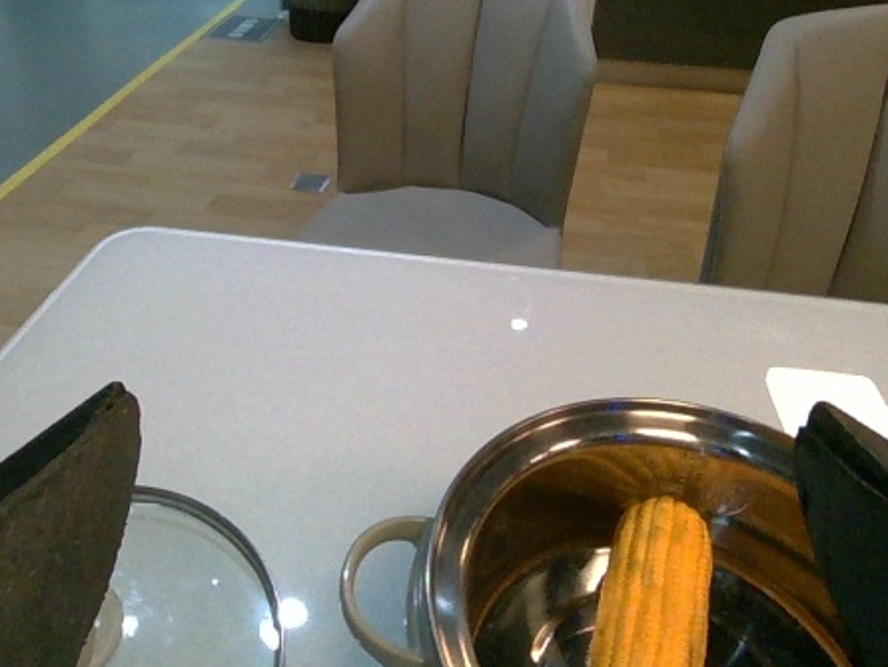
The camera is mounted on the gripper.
the pot at pixel [509, 560] left-right relation to gripper = Right.
TCP approach distance the pot at pixel [509, 560] = 0.19 m.
up/down move to align with the pot at pixel [509, 560] (tool frame) = Down: 0.27 m.
